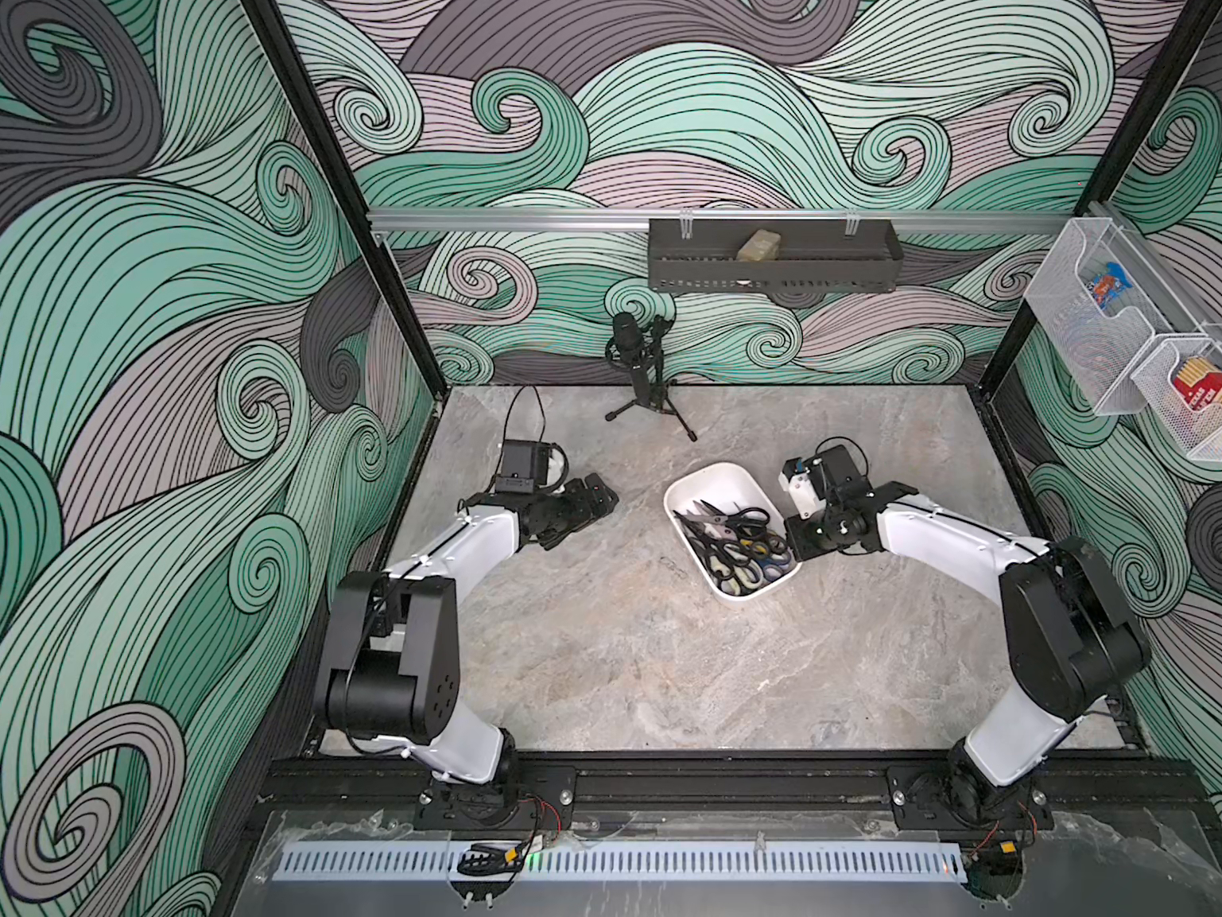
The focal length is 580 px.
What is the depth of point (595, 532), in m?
1.014
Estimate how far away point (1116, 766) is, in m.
0.780
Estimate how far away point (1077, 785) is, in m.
0.765
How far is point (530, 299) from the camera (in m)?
1.121
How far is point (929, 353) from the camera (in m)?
1.226
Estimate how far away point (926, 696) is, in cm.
83.9
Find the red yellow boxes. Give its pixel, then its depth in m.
(1200, 382), 0.674 m
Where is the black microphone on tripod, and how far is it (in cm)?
(637, 343), 98.2 cm
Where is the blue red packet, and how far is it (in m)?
(1112, 279), 0.848 m
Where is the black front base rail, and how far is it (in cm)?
(733, 788), 77.2 cm
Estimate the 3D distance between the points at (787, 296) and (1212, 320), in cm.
62.3
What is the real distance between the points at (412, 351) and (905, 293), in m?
0.981
